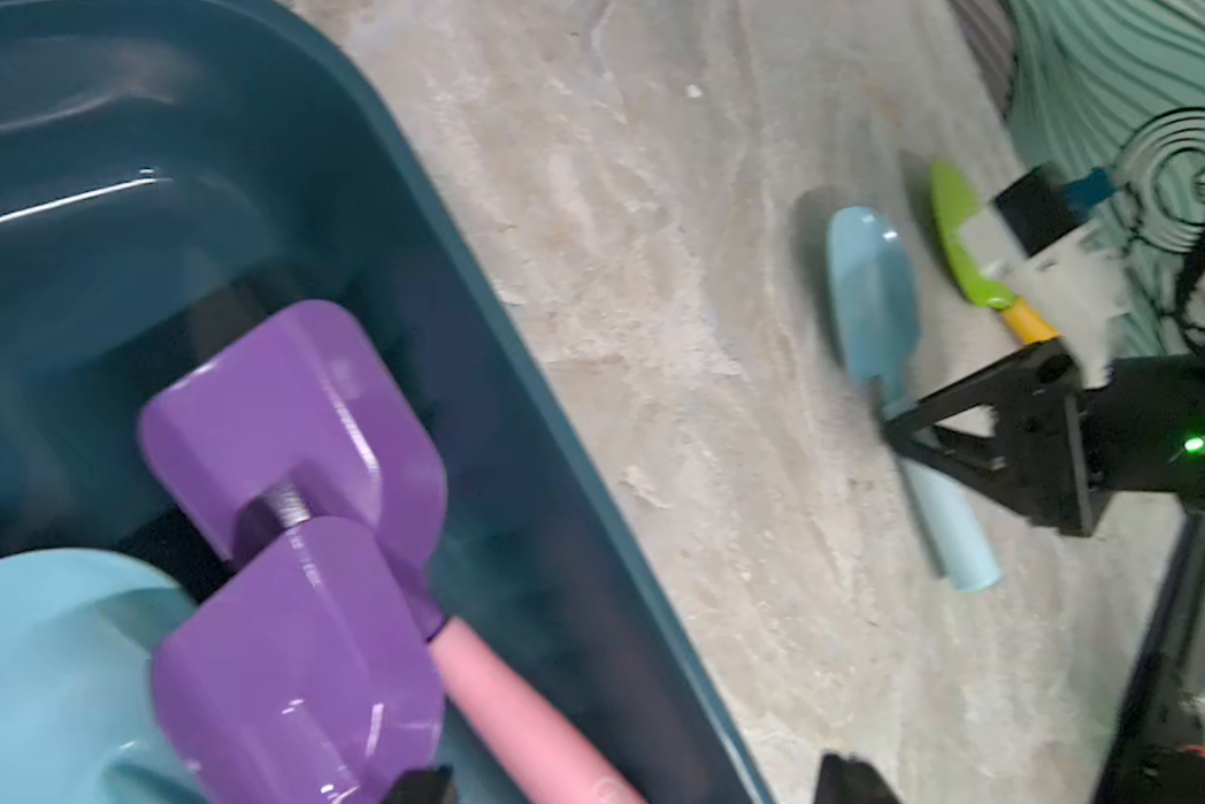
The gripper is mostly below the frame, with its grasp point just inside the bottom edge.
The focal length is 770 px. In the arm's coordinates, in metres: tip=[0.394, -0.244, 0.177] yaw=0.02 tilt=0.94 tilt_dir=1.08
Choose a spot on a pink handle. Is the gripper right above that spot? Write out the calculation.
Pink handle: at (581, 794)
Where the gripper would land: (337, 700)
Error right in the image: about 0.078 m
Error up in the image: about -0.030 m
Image right, in the arm's axes = (cos(yaw), sin(yaw)) = (cos(0.02), sin(0.02)) = (1.000, 0.020)
Image up, in the arm's axes = (-sin(yaw), cos(yaw)) = (-0.020, 1.000)
Move = error right * image right + error up * image up = 0.078 * (1.000, 0.020) + (-0.030) * (-0.020, 1.000) = (0.079, -0.028) m
Target = tip + move = (0.394, -0.244) + (0.079, -0.028) = (0.473, -0.272) m
Distance to move = sqrt(0.079^2 + (-0.028)^2) = 0.084 m
Lined up (within 0.02 m)? 0.084 >= 0.02, so no
